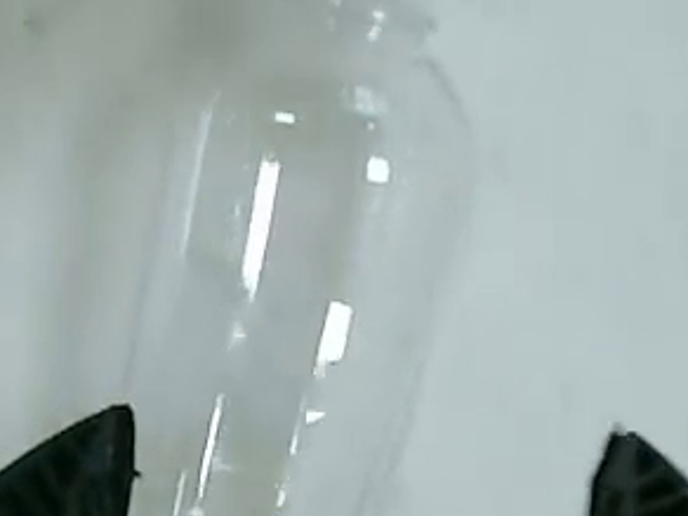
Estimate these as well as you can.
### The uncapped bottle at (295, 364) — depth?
~7.2 inches.

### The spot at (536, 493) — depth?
~8.0 inches.

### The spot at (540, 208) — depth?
~7.3 inches.

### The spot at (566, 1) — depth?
~6.9 inches.

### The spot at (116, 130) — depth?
~6.6 inches.

